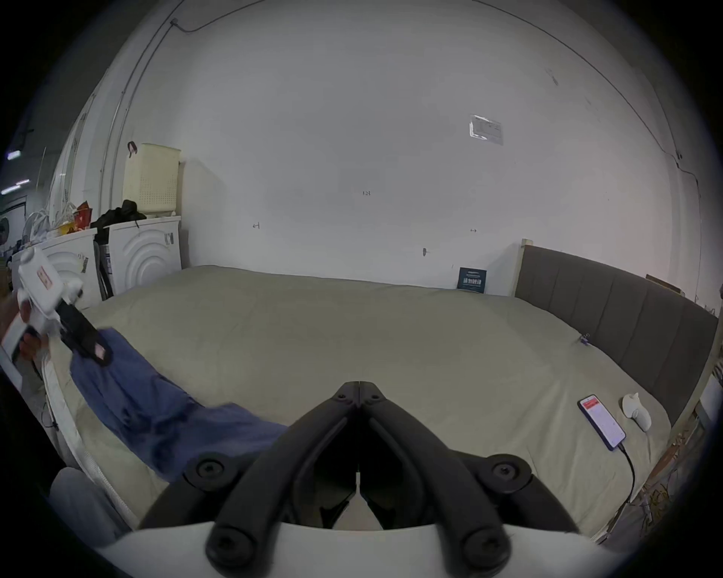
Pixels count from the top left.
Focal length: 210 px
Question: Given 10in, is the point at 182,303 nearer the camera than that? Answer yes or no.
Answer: no

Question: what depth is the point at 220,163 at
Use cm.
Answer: About 103.0cm from the camera.

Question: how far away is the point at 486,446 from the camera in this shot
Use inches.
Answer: The depth is 9.3in.

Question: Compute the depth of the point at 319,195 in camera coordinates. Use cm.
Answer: 106.6cm from the camera.

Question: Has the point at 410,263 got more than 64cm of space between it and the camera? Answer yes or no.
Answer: yes

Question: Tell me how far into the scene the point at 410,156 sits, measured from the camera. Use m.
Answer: Close to 0.969m.

